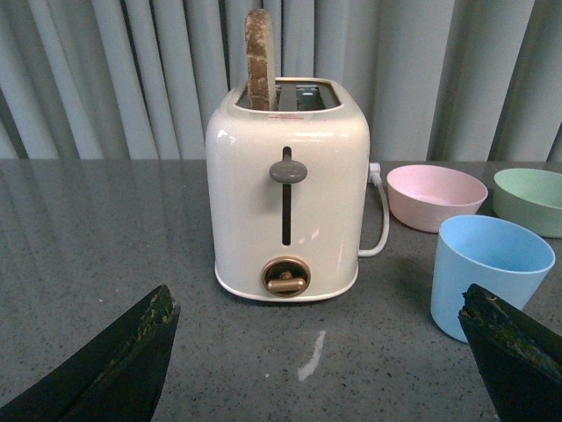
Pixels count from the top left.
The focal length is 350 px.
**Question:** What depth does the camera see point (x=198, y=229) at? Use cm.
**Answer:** 42.4 centimetres

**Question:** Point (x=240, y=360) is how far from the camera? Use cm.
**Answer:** 26.2 centimetres

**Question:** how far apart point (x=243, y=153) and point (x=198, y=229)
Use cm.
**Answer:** 20.7 centimetres

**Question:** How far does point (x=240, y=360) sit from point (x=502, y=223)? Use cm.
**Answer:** 23.5 centimetres

